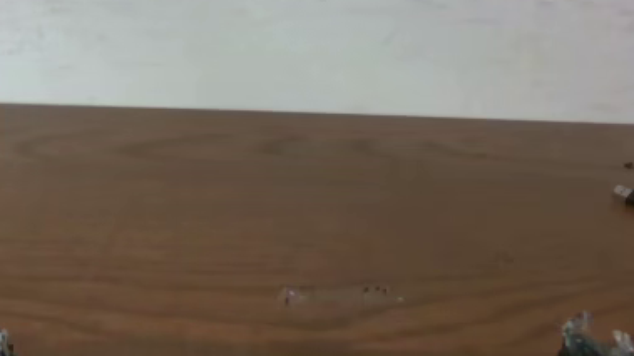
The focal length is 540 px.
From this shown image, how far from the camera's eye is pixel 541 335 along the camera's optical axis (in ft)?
1.144

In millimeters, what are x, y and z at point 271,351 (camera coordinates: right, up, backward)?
(-27, -102, -315)

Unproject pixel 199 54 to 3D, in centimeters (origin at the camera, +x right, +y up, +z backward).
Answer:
(-12.7, 13.4, -58.3)

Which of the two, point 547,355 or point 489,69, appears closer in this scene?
point 547,355

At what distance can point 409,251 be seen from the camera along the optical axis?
1.353 ft

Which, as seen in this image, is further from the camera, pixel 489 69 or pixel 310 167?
pixel 489 69

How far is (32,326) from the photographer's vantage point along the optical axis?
1.024ft

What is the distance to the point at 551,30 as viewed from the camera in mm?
600

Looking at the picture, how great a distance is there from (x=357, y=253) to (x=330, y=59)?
0.267m

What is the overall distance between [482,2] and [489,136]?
0.139 metres

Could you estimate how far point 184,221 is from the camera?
42.2cm

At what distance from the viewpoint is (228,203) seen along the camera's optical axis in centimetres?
45.0

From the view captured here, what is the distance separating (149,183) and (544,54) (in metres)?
0.440

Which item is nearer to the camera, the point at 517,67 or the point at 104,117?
the point at 104,117

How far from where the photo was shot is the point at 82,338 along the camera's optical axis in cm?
30.9

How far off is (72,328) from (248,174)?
22.1 centimetres

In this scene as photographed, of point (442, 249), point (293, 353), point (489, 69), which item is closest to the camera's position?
point (293, 353)

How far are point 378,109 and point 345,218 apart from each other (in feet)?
0.726

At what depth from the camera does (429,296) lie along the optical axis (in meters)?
0.371

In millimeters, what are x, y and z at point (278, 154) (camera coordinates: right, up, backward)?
(-39, 23, -532)

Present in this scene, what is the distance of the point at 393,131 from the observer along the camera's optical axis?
1.964ft

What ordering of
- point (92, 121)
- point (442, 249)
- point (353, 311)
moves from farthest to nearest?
point (92, 121) → point (442, 249) → point (353, 311)

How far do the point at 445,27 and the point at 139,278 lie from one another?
41.2cm
